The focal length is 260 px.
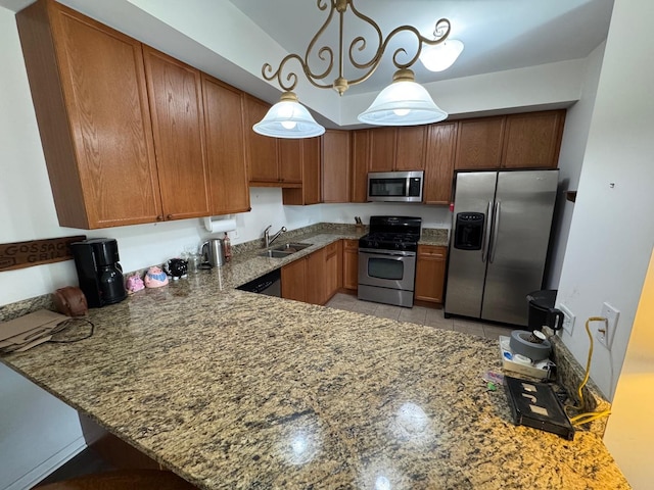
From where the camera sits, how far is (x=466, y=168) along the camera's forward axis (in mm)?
3104

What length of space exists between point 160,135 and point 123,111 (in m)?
0.21

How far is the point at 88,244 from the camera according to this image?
4.70ft

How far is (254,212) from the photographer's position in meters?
2.95

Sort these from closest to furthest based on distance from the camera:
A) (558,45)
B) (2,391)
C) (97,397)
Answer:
(97,397) → (2,391) → (558,45)

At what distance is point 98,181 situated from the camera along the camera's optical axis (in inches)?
52.7

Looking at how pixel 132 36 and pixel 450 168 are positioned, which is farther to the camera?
pixel 450 168

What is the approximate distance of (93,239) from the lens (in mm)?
1542

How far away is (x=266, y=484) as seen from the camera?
1.92ft

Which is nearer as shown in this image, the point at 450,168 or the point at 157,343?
the point at 157,343

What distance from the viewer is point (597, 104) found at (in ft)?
2.84

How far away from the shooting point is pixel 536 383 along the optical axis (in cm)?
85

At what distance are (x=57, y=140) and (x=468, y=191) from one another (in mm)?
3228

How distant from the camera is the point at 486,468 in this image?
2.02 ft

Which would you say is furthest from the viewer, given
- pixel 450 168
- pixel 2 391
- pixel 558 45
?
pixel 450 168

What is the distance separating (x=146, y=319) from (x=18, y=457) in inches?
39.6

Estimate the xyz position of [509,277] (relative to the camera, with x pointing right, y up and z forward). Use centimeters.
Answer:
(197, -35, 283)

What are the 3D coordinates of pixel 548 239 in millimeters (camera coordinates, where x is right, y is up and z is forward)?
(2226, 57, 2643)

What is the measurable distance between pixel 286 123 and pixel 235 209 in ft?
3.57

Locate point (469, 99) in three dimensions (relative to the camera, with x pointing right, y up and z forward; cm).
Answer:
(150, 153, 276)

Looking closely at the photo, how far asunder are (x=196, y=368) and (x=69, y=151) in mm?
1208

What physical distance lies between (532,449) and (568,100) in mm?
3118
